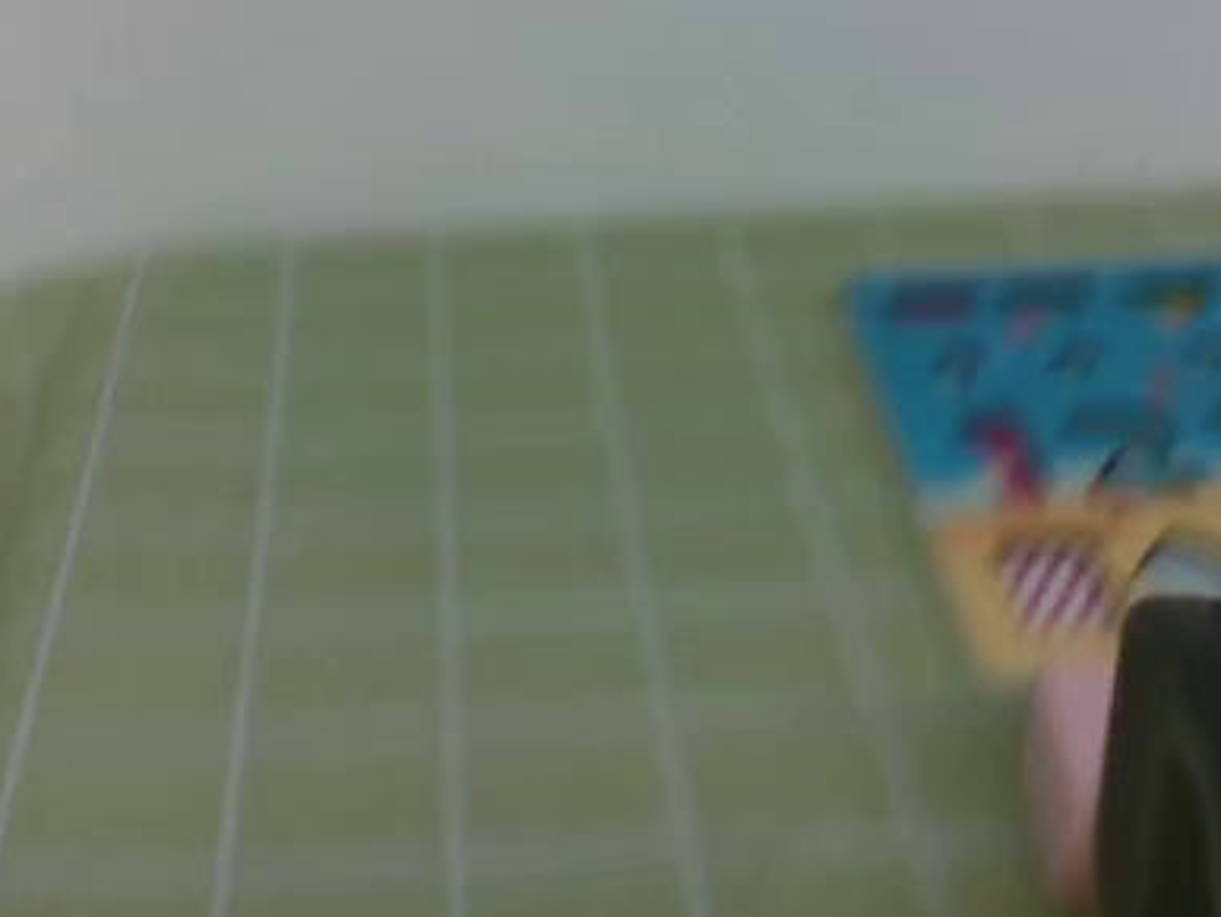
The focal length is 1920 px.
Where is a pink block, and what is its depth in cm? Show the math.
Position in the image: (1073, 694)
Edges: (1051, 891), (1074, 661)
Size in the image = √((1074 - 1051)² + (891 - 661)²) = 231 px
True size ≈ 4.7 cm
Distance from the camera = focal length × true size / size in the image = 1920 × 4.7 / 231 = 39.1 cm
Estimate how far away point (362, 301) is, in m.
0.63
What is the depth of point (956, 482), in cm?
52.5
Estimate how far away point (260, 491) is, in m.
0.54
